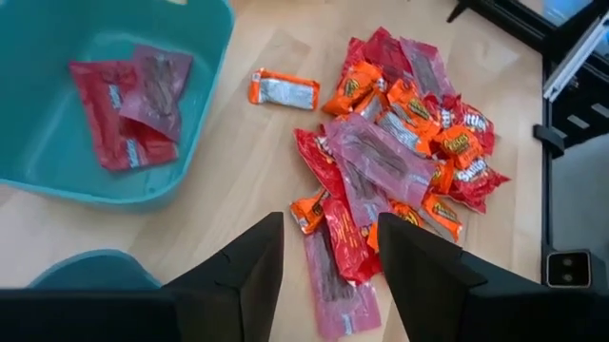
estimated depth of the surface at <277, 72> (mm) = 359
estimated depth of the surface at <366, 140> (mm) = 327
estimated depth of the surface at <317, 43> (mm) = 397
